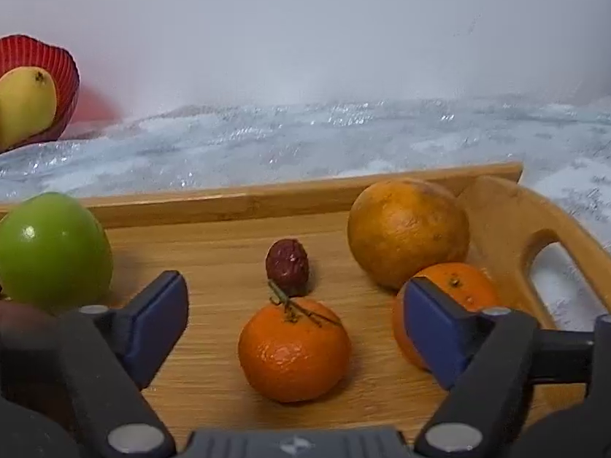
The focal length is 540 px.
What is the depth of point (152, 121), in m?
0.601
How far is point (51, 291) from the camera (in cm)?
22.2
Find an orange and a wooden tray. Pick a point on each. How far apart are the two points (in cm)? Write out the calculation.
Orange: at (293, 346), depth ≈ 17.7 cm
Wooden tray: at (216, 238), depth ≈ 29.9 cm
Offset in the image plane ≈ 4.8 cm
Depth offset = 29.9 - 17.7 = 12.2 cm
Distance = √(offset in the image plane² + depth offset²) = √(4.8² + 12.2²) = 13.1 cm
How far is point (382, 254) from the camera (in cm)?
21.8
